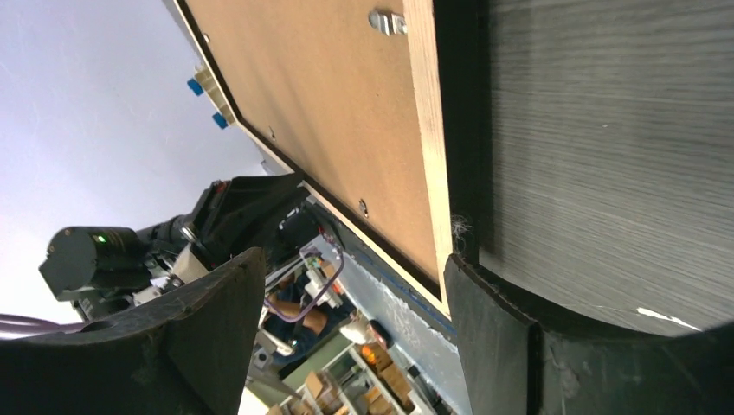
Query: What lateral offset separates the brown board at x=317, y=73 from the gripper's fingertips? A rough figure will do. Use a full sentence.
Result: With respect to the gripper tips, the lateral displacement of the brown board is 1 inch to the left.
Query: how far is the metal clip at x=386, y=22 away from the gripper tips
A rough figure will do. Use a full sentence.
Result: The Euclidean distance from the gripper fingertips to the metal clip at x=386, y=22 is 4 inches.
